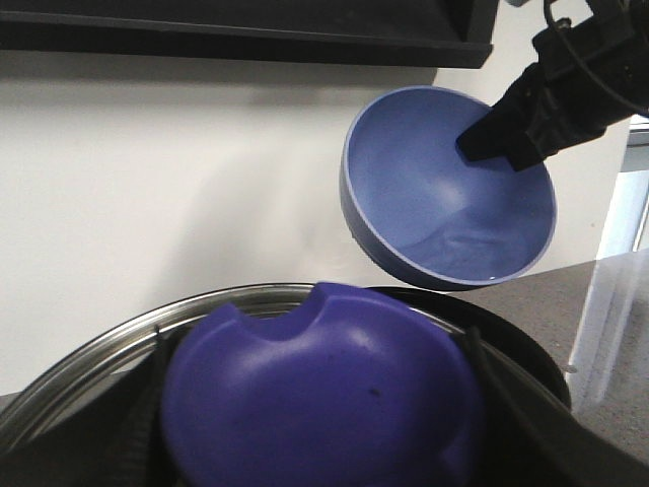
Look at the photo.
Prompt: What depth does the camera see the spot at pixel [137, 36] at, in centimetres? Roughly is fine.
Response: Along the camera's viewing axis, the spot at pixel [137, 36] is 35 centimetres out.

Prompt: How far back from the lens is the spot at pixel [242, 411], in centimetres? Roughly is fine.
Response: The range from the camera to the spot at pixel [242, 411] is 8 centimetres.

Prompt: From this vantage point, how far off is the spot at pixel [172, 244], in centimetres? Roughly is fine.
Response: The spot at pixel [172, 244] lies at roughly 48 centimetres from the camera.

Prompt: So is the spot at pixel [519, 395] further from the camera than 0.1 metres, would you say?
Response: No.

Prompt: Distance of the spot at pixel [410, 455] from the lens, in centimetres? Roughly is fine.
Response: The spot at pixel [410, 455] appears at a camera distance of 8 centimetres.

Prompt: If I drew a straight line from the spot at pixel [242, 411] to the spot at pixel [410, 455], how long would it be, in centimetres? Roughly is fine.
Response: The estimated distance from the spot at pixel [410, 455] to the spot at pixel [242, 411] is 3 centimetres.

